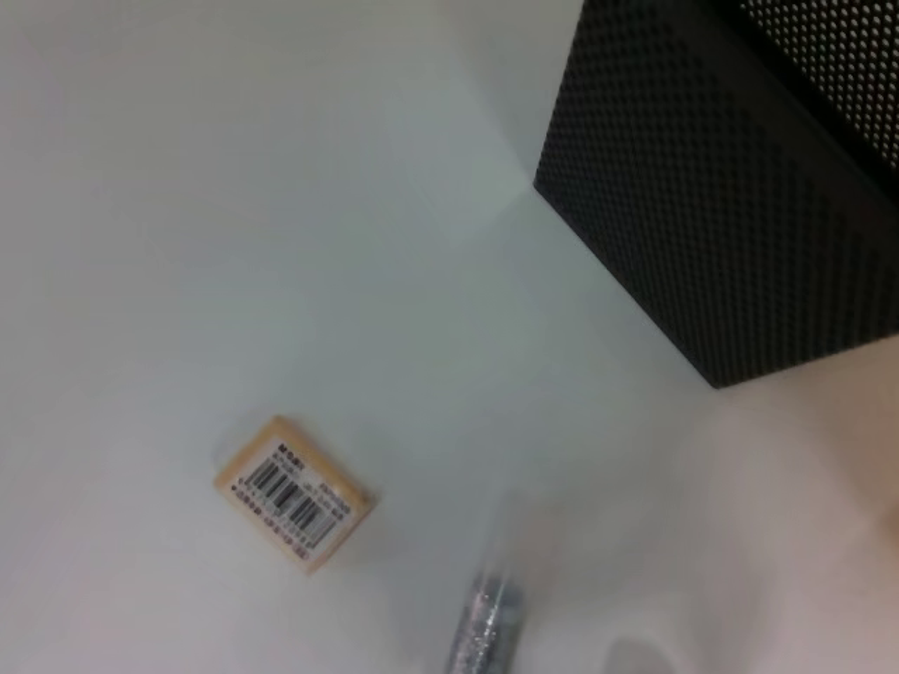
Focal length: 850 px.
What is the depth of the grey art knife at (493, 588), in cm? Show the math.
Actual size ≈ 1.5 cm
Opposite edges: (473, 580), (531, 603)
Size in pixels = sqrt((531 - 473)^2 + (603 - 580)^2) = 62 px
Distance from the camera = focal length * actual size / size in pixels = 850 * 1.5 / 62 = 20.6 cm
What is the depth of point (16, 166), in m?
0.219
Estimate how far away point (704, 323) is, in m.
0.183
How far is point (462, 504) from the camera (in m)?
0.206
